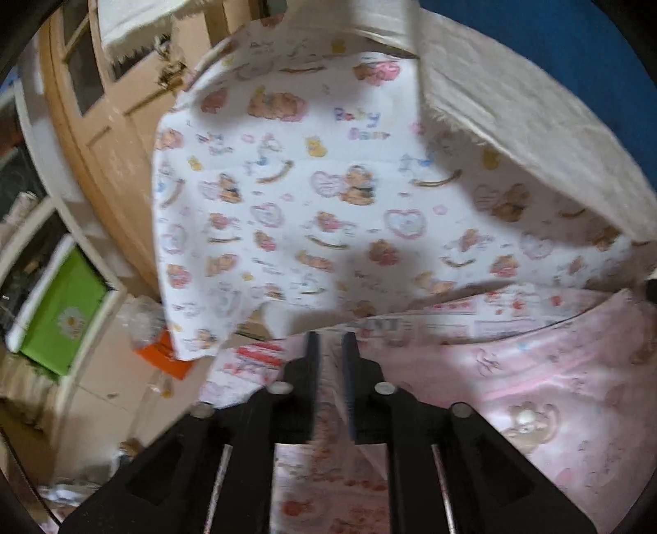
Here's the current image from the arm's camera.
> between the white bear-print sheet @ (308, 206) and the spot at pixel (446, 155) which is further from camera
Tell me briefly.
The white bear-print sheet @ (308, 206).
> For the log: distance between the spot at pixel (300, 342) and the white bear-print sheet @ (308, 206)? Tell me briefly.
About 116 millimeters, straight-line.
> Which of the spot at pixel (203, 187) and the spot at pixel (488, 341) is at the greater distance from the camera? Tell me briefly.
The spot at pixel (203, 187) is more distant.
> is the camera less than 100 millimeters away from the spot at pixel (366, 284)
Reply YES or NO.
NO
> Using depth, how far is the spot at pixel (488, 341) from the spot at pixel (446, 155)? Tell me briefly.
~129 millimeters
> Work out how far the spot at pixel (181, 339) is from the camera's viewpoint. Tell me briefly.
Its depth is about 297 millimeters.
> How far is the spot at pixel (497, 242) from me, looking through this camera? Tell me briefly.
179 millimeters.
